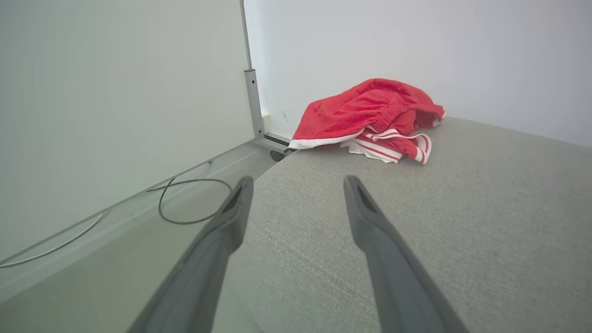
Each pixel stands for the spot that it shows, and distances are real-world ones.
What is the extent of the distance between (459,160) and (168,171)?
822mm

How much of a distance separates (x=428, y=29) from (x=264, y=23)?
0.600 m

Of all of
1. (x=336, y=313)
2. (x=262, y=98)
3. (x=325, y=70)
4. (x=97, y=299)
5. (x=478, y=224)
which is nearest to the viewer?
(x=336, y=313)

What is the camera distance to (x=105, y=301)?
0.503 meters

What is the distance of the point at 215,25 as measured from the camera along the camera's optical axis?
2.431 feet

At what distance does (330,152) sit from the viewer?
1.261 feet

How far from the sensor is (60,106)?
1.712 feet

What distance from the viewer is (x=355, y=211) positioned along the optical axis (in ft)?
0.301

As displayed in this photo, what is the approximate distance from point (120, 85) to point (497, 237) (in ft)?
2.787

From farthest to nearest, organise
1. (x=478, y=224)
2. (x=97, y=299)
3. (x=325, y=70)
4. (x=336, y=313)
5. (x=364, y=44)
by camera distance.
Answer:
(x=325, y=70) > (x=364, y=44) > (x=97, y=299) > (x=478, y=224) > (x=336, y=313)

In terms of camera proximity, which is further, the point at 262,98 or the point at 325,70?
the point at 262,98

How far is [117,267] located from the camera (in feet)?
1.929

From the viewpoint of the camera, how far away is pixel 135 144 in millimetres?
674

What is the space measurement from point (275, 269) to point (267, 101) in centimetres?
94.3

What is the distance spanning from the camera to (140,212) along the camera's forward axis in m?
0.774

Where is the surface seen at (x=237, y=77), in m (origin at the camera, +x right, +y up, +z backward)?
(-0.224, 0.381, -0.860)

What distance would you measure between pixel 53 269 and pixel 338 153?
0.802 meters

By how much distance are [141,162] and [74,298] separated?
39.2 centimetres

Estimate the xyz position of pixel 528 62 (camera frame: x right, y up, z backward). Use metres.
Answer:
(0.537, 0.263, -0.483)

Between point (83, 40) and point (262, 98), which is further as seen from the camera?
point (262, 98)

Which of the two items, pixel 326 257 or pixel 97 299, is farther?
pixel 97 299

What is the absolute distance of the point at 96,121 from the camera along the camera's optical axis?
0.587 m

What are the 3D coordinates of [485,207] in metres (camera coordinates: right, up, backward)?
(0.220, -0.037, -0.253)
